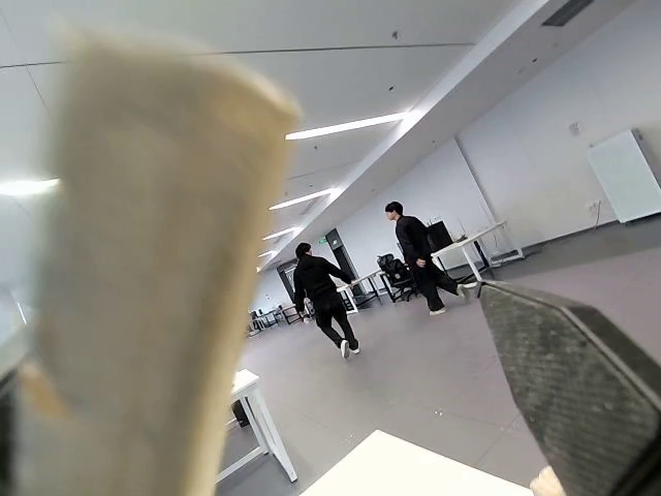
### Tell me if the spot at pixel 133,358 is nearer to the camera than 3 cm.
No.

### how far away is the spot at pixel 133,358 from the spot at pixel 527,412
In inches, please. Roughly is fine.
4 in.

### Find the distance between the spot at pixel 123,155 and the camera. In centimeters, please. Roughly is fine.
7 cm.

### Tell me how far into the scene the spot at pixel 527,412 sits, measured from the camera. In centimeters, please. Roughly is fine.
7 cm.

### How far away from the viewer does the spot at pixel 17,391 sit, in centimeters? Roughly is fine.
6 cm.

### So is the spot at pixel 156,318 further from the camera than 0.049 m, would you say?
Yes.

